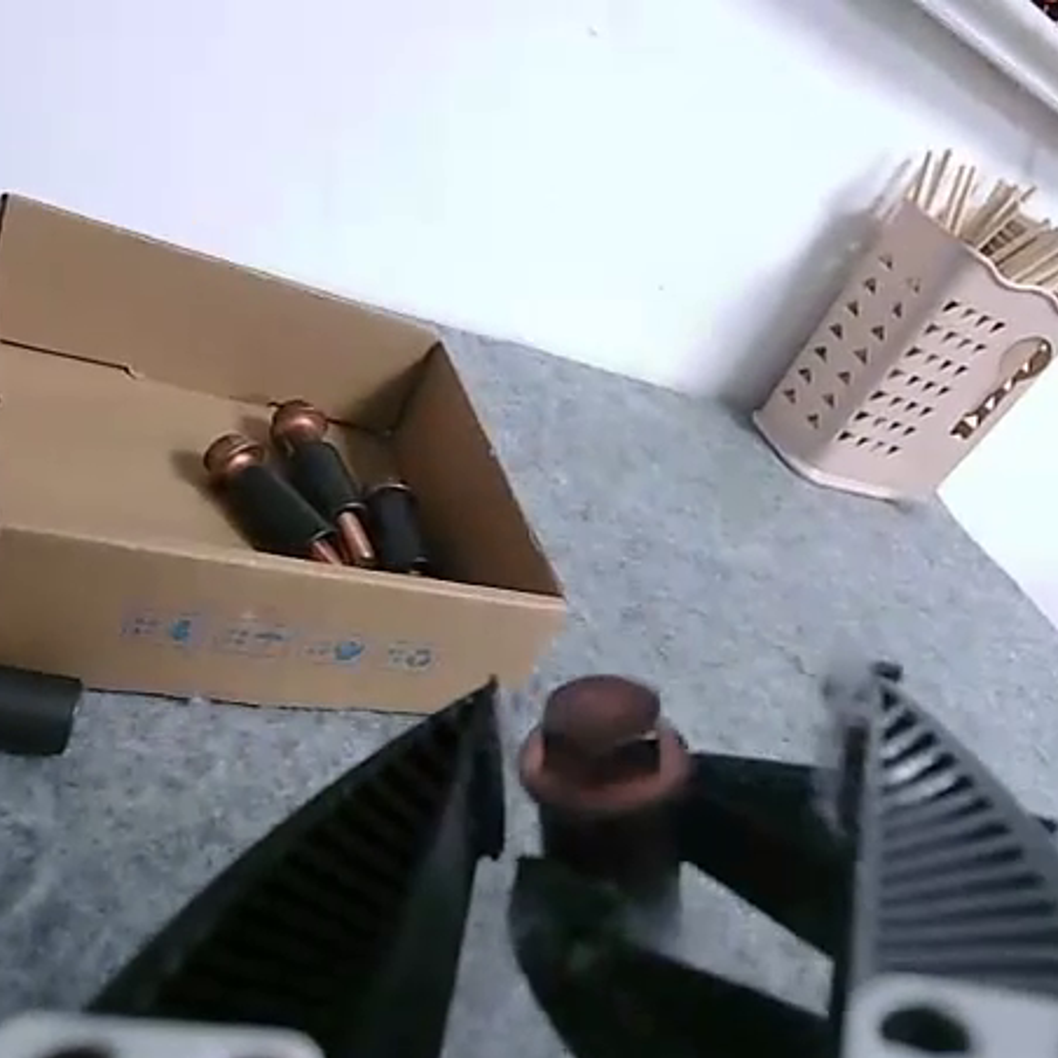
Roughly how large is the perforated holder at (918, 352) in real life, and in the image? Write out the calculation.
Real span ≈ 16.3 cm
Edges: (841, 487), (992, 264)
Span in the image = √((992 − 841)² + (487 − 264)²) = 269 px
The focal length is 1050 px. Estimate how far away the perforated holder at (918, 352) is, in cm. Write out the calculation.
Depth = focal length × real span ÷ span in the image = 1050 × 16.3 ÷ 269 = 63.6 cm
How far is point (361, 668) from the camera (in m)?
0.29
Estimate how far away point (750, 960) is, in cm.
31.4
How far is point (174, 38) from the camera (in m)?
0.41
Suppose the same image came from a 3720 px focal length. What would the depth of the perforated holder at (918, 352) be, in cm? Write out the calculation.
Depth = focal length × real span ÷ span in the image = 3720 × 16.3 ÷ 269 = 225.4 cm
